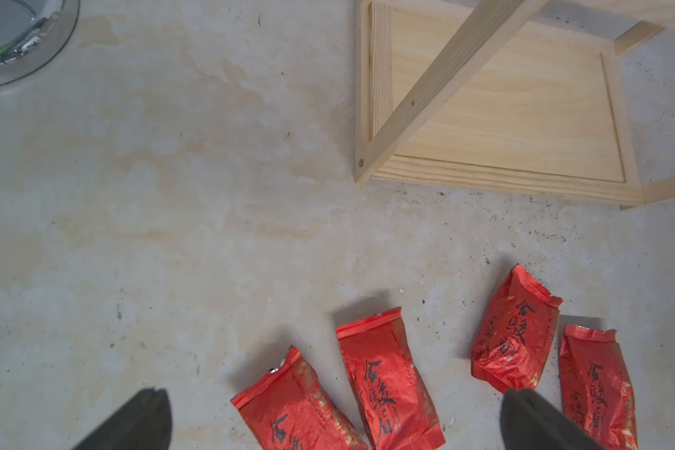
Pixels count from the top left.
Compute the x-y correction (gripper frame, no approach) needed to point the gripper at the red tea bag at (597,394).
Right: 22.4 cm, then down: 17.9 cm
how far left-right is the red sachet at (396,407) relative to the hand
Right: 5.1 cm
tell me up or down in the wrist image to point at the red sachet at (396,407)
Down
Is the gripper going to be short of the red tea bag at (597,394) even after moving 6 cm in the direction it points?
Yes
